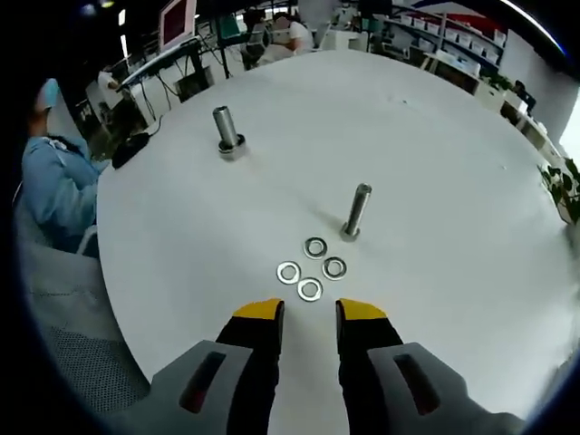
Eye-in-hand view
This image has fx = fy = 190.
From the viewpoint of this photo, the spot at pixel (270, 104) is 11.3 in away.
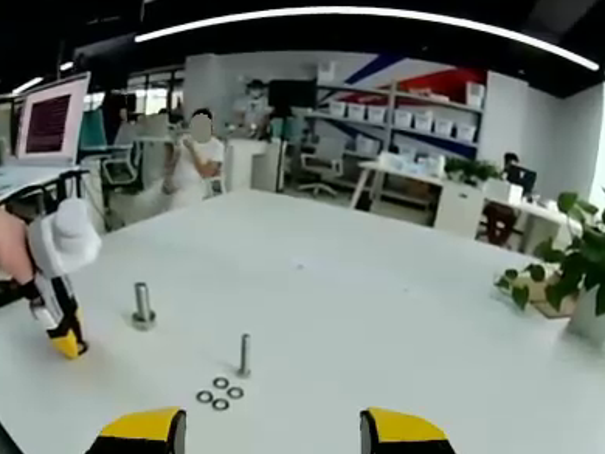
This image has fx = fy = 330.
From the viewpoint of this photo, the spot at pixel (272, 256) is 27.4 in away.
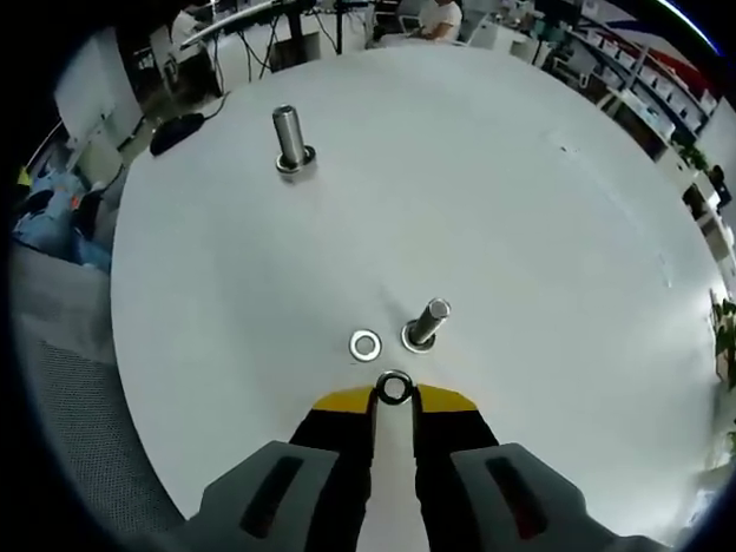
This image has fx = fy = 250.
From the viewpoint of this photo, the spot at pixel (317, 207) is 7.5 in away.
